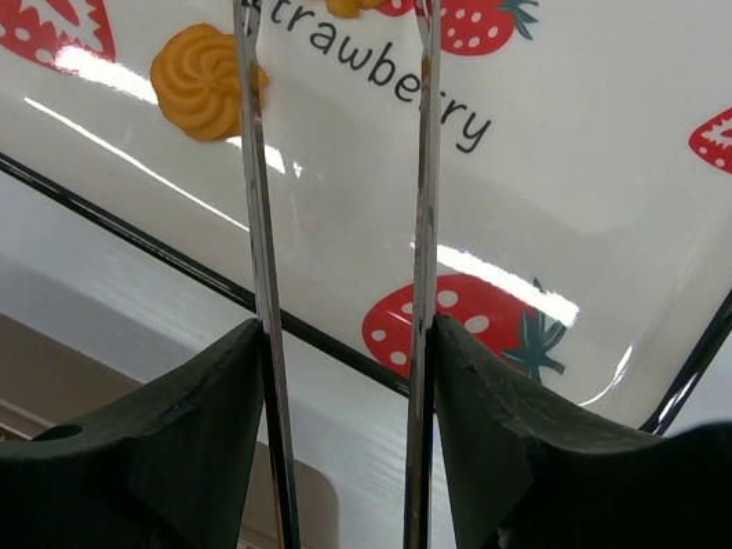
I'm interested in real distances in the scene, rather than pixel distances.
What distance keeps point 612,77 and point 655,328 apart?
105 millimetres

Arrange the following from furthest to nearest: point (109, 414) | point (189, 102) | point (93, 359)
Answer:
point (93, 359) → point (189, 102) → point (109, 414)

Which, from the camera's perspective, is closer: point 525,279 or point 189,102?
point 189,102

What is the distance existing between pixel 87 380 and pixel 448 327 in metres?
0.149

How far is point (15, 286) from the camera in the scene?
21.6 cm

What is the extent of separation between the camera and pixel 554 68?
21.1 centimetres

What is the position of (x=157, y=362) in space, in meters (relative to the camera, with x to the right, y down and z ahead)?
(-0.085, 0.036, 0.223)

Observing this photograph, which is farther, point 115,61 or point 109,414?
point 115,61

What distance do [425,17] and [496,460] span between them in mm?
182

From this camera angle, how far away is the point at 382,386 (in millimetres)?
230

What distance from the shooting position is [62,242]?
21.4 cm

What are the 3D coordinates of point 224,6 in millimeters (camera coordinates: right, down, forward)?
(-54, -101, 202)

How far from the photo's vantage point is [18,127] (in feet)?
0.670

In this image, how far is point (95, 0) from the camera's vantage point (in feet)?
0.654

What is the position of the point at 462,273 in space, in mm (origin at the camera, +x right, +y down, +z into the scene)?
(39, 0, 222)

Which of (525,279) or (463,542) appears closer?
(463,542)

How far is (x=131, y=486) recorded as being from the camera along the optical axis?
6.2 centimetres

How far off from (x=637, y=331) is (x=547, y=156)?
0.083 metres

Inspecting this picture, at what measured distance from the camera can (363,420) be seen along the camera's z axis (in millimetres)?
231

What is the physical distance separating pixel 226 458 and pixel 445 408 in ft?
0.152

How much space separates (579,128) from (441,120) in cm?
5.6

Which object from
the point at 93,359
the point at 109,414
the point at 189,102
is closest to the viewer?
the point at 109,414

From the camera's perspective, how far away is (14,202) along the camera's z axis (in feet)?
0.691
